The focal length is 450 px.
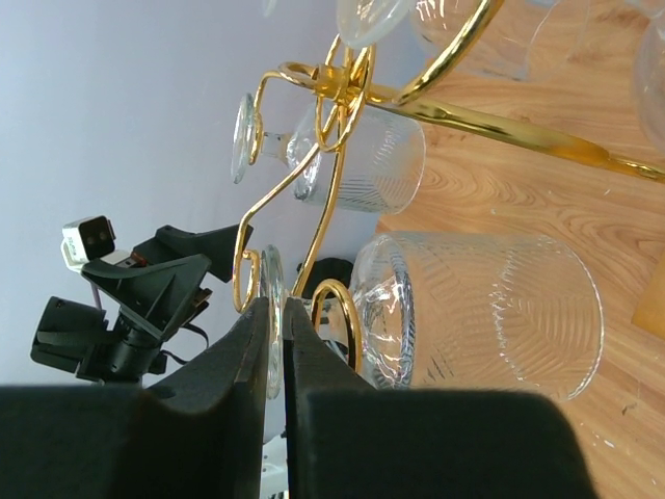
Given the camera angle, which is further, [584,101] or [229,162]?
[229,162]

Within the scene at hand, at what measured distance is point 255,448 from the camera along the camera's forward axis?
81 millimetres

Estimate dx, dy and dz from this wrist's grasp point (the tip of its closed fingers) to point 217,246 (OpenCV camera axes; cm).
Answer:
(-10.4, -2.1, 31.8)

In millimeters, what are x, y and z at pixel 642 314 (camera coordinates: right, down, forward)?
(239, 50, 363)

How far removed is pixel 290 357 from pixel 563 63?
1.733 ft

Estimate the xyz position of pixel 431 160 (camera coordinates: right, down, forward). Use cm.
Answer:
(15.3, -13.8, 70.7)

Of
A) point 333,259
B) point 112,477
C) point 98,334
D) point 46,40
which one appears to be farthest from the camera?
point 333,259

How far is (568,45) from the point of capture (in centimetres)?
48.7

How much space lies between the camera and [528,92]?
0.54 meters

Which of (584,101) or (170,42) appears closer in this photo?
(584,101)

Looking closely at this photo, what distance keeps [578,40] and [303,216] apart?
1.670 ft

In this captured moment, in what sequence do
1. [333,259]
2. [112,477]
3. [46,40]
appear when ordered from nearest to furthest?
[112,477]
[46,40]
[333,259]

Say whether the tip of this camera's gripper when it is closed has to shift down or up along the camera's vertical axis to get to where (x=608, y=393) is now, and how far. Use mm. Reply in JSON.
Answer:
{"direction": "down", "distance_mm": 103}

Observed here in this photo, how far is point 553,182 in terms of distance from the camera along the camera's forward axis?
0.49 metres

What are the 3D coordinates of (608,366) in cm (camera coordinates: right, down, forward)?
(23.5, 10.0, 40.0)

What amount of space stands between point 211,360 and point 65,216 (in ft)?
2.52

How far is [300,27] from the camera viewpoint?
74.3 cm

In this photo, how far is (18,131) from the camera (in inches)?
25.94

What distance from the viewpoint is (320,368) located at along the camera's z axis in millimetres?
86

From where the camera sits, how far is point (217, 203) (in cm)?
79.6

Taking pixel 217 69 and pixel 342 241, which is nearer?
pixel 217 69

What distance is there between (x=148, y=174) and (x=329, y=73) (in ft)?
2.11

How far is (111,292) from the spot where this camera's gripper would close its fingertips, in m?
0.31

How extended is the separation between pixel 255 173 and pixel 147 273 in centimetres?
44.0

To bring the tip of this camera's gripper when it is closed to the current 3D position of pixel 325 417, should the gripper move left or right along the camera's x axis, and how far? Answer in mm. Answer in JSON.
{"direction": "right", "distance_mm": 18}

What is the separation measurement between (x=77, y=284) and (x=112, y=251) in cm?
37.3

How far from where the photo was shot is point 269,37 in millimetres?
733
